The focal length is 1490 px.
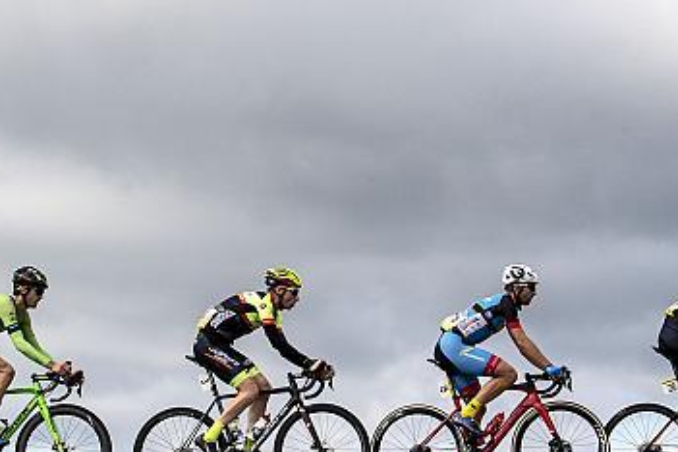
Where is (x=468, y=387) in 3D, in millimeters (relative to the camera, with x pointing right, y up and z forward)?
(1949, -2435, 22628)

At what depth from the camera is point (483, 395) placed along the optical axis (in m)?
22.4

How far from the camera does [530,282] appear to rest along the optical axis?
22707 millimetres

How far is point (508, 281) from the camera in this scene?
2273 centimetres

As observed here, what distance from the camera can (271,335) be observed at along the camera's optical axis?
22.1 meters

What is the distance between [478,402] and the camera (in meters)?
22.4

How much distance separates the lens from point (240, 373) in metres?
22.1

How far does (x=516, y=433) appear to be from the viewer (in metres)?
22.5

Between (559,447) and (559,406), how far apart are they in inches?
23.6

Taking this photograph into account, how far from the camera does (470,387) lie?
890 inches

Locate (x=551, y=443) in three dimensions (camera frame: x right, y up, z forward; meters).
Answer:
(3.16, -3.24, 22.38)

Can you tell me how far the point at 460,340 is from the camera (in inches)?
894

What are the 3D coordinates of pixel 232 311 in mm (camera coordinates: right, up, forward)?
(-1593, -1290, 22334)
